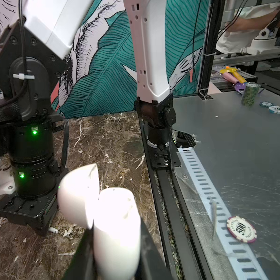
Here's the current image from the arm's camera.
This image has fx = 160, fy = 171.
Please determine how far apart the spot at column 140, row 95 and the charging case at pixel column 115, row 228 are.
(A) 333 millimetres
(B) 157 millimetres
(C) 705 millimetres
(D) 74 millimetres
A
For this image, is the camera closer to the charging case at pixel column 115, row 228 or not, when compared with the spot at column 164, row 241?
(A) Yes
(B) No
A
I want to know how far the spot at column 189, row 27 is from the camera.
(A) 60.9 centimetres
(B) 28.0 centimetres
A
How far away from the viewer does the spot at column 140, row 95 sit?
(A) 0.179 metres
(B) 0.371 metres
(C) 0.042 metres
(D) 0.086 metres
B
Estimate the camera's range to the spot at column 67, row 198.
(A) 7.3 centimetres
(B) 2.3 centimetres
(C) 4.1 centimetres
A
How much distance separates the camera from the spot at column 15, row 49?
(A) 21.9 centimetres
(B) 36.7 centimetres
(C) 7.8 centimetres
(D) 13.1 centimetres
D
